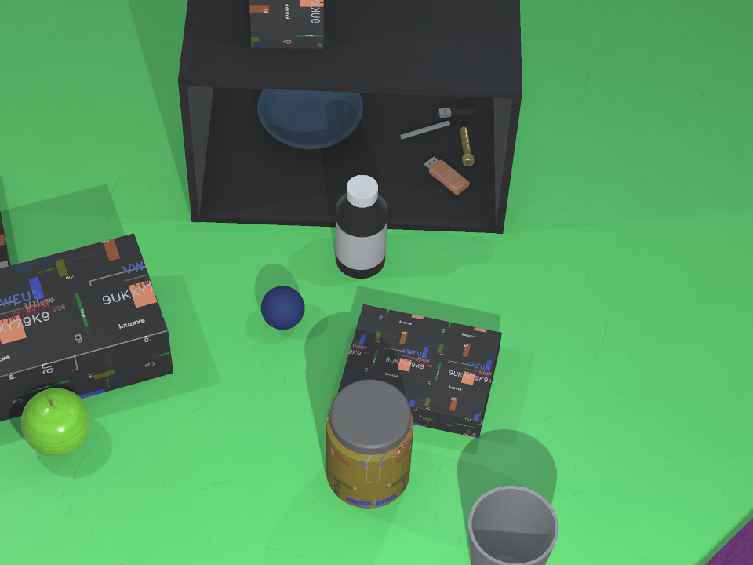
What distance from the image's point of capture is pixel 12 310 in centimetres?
164.9

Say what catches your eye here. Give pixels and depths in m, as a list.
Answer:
- bolt [466,148]: 1.850 m
- plug [447,175]: 1.830 m

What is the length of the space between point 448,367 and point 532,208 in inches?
9.46

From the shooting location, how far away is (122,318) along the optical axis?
5.402 feet

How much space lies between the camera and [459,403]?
1650mm

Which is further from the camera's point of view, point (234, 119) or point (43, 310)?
point (234, 119)

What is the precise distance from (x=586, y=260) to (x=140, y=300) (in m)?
0.46

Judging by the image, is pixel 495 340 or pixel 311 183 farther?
pixel 311 183

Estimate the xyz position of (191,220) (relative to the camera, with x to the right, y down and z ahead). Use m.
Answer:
(-0.189, -0.063, 1.805)

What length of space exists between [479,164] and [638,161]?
0.17 m

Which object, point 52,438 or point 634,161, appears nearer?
point 52,438

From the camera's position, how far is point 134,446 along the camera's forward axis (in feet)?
5.42

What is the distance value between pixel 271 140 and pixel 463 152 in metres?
0.20

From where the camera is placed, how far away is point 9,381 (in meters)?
1.62

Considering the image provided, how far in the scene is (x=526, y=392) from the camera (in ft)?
5.57

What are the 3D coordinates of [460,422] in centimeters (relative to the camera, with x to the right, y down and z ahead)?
(7.9, 13.1, 165.0)

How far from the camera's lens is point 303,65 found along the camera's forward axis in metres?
1.65

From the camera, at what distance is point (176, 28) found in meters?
1.97
